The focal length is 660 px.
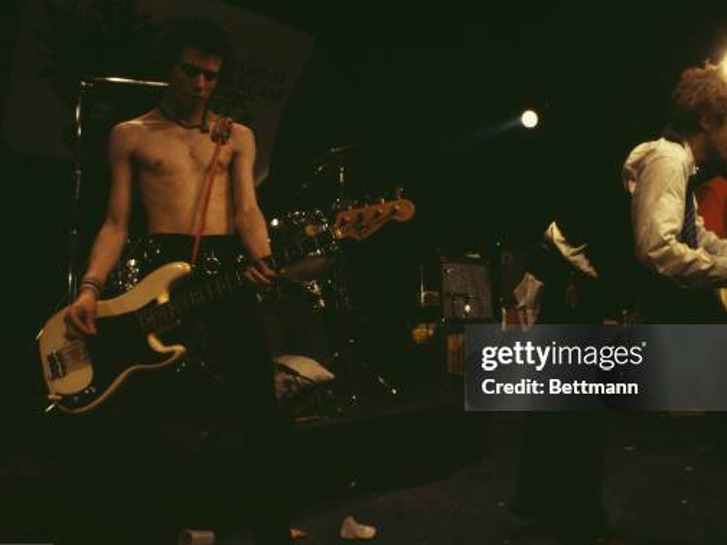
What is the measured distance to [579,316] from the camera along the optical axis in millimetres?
2564

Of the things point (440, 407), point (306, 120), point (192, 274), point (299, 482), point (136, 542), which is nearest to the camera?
point (192, 274)

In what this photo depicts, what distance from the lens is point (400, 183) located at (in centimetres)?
729

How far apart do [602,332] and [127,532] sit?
7.05 feet

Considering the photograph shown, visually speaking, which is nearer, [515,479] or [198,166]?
[198,166]

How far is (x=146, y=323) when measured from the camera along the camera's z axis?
2.36 m

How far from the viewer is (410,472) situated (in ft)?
13.4

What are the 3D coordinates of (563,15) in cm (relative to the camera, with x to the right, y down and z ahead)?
(214, -276, 702)

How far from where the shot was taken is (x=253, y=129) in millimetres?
5344

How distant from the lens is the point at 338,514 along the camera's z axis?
3.30 meters

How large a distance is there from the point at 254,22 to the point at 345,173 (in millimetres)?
1396

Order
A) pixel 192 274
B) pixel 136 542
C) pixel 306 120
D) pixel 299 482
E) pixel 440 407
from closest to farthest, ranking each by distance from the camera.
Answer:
1. pixel 192 274
2. pixel 136 542
3. pixel 299 482
4. pixel 440 407
5. pixel 306 120

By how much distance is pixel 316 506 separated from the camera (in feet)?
11.3

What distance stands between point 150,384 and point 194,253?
51 centimetres

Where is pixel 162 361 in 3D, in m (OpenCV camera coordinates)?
(-0.70, 0.31, 2.32)

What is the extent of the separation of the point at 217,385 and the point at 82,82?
2449mm

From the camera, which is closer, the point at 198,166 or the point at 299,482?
the point at 198,166

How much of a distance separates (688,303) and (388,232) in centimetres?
402

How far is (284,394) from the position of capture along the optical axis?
3.97 meters

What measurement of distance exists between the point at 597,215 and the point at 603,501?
1.72 metres

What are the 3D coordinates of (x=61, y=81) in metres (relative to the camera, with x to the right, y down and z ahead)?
(-1.90, -1.20, 4.22)

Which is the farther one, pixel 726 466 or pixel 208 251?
pixel 726 466

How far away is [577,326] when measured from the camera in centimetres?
262
